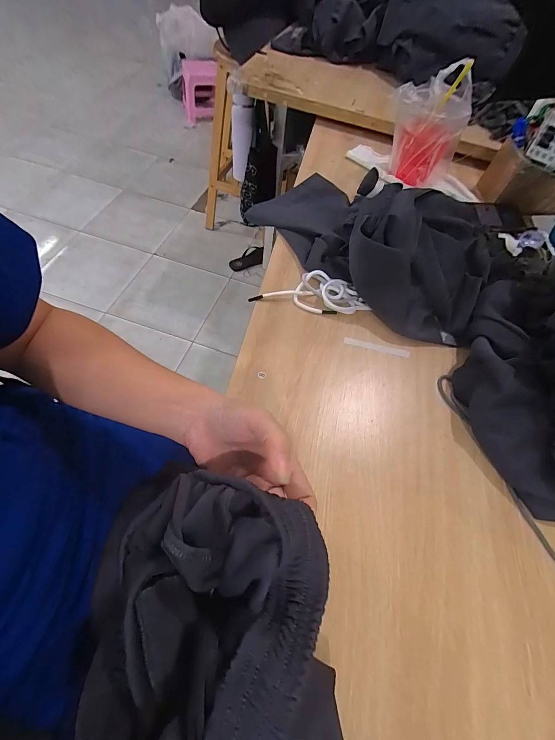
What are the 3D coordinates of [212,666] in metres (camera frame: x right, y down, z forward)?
(-0.042, 0.193, 0.212)

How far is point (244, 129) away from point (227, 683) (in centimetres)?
133.3

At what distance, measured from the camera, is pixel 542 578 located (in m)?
0.34

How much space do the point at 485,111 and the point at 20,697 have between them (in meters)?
1.26

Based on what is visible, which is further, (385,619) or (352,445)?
(352,445)

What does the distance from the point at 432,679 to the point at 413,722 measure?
0.118ft

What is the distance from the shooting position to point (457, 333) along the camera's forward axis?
49.7 cm

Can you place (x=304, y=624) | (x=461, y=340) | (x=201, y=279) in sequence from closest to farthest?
(x=304, y=624), (x=461, y=340), (x=201, y=279)

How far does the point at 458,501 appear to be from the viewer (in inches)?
14.72

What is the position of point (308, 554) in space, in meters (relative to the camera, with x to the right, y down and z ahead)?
(0.020, 0.121, 0.214)

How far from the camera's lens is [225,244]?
5.587 ft

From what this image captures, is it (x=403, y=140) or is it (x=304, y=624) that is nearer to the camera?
(x=304, y=624)

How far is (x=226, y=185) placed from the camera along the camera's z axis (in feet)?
5.17

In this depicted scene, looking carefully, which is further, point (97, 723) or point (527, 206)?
point (527, 206)

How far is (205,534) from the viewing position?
240mm

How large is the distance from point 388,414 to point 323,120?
0.79 metres

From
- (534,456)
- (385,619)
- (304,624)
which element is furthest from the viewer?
(534,456)

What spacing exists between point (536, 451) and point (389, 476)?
6.56 inches

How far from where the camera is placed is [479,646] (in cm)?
30.9

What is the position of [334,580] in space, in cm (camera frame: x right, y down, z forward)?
(5.7, 21.2, 32.9)

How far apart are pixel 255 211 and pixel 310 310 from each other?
0.822 ft

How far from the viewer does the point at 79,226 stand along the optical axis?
173.0cm

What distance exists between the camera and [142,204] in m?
1.76
